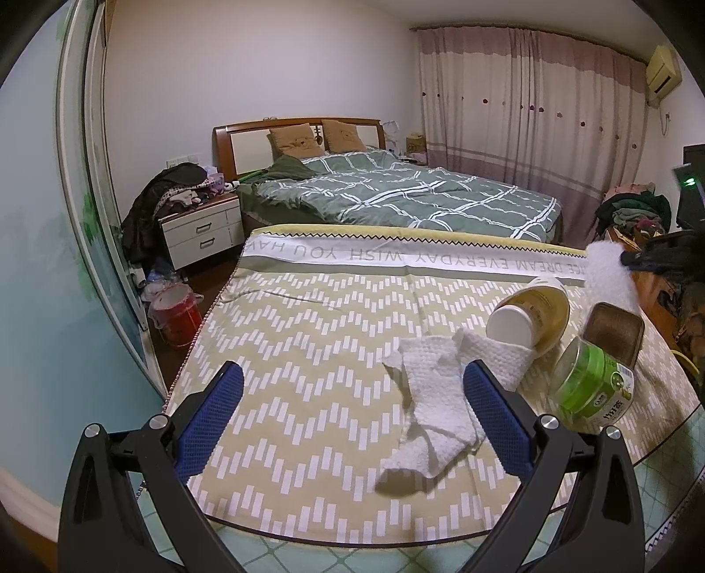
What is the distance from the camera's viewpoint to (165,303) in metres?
1.106

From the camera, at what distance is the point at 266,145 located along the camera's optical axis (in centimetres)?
199.3

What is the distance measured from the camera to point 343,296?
0.291 metres

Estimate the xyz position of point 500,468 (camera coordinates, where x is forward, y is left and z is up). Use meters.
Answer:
(0.129, -0.100, -0.117)

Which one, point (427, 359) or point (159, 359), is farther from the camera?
point (159, 359)

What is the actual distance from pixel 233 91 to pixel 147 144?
82.5 cm

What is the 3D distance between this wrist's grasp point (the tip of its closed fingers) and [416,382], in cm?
7.5

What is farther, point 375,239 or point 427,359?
point 375,239

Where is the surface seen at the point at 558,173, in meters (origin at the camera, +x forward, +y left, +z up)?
(2.049, -2.241, 1.254)

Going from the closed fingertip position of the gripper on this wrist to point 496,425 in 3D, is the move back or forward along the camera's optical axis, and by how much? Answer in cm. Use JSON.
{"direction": "back", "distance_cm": 5.8}

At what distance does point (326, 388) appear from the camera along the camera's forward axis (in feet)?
0.634

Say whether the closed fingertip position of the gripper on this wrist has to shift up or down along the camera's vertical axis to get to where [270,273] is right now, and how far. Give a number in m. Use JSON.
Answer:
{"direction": "up", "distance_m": 0.056}

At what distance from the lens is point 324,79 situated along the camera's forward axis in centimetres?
210.0

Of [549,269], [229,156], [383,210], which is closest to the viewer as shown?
[549,269]

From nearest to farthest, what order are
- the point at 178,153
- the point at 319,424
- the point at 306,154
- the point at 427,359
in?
the point at 319,424, the point at 427,359, the point at 178,153, the point at 306,154

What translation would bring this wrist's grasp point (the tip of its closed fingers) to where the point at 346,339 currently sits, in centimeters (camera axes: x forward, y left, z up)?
(10.6, 0.2, -0.8)

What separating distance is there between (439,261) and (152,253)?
6.077ft

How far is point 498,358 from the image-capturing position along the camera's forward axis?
6.92 inches

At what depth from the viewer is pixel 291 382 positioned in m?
0.196

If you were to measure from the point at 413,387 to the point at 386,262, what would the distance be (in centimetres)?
20.0

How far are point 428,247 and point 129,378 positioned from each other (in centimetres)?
89.3

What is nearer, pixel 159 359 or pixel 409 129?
pixel 159 359

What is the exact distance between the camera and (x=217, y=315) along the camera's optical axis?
0.266 m

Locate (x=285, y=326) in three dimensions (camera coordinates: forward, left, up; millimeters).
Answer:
(249, 60, -34)

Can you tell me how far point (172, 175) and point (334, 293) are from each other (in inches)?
71.21

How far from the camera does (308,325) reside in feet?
0.824

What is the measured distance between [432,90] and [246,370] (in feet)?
12.478
